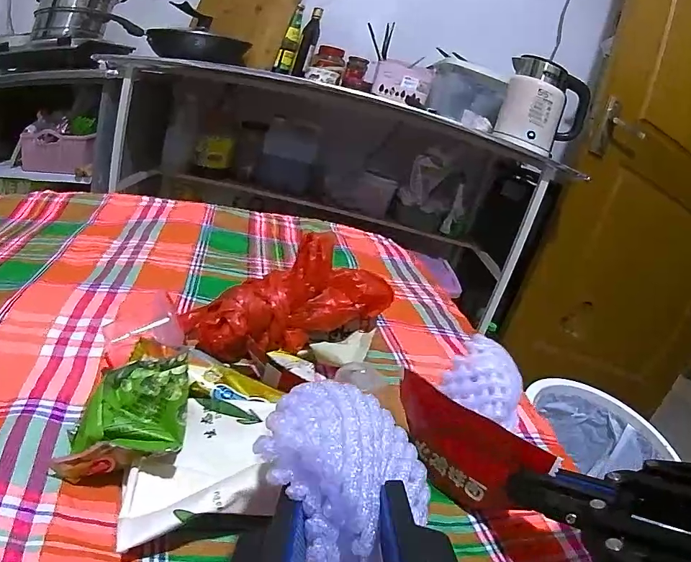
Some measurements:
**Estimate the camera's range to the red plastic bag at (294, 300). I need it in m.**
0.265m

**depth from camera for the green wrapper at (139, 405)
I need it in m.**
0.167m

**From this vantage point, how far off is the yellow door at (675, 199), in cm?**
107.6cm

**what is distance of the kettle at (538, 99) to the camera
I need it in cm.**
89.9cm

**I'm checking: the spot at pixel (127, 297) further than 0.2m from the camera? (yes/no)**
yes

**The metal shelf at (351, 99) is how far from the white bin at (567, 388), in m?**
0.740m

